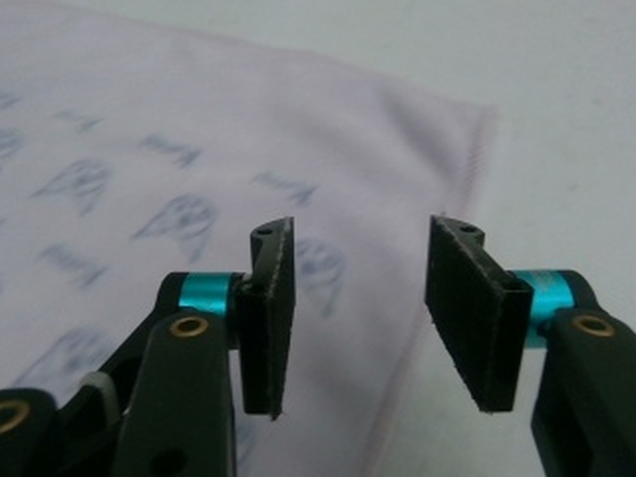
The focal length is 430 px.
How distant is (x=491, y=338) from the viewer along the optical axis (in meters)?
0.072

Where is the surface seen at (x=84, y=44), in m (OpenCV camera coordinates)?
(-0.130, -0.108, 0.238)

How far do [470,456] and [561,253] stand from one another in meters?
0.076

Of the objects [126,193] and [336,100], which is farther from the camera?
[336,100]

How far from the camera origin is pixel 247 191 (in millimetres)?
172

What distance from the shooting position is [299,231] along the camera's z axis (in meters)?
0.160

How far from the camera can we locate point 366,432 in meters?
0.121

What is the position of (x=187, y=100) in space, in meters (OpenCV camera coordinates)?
(-0.062, -0.066, 0.206)

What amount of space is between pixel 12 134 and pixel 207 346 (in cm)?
19.7

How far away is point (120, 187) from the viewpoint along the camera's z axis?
17.7cm

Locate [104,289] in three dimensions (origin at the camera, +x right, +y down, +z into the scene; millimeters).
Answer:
(-75, 18, 151)

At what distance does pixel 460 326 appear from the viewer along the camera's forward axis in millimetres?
85

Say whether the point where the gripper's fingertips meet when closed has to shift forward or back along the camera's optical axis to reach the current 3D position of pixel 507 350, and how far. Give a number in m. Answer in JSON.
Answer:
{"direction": "back", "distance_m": 0.040}

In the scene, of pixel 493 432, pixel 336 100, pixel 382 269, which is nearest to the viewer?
pixel 493 432

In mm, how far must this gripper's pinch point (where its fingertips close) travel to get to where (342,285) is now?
35

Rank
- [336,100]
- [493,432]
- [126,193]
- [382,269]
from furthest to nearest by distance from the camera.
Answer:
[336,100], [126,193], [382,269], [493,432]

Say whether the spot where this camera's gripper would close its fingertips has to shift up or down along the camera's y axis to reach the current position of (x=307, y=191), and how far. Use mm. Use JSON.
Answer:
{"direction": "up", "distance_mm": 25}

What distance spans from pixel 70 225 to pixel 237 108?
0.087 meters

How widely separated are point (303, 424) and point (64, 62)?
0.225 m

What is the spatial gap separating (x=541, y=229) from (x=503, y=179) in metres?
0.025

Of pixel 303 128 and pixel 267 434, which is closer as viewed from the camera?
pixel 267 434

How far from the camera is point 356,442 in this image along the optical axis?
4.70 inches

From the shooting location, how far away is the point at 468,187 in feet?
0.546

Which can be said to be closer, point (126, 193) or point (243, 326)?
point (243, 326)

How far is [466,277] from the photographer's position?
0.082 meters

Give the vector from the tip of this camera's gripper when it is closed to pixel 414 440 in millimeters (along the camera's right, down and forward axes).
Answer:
(18, 49, 6)

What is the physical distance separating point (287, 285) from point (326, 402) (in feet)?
0.173
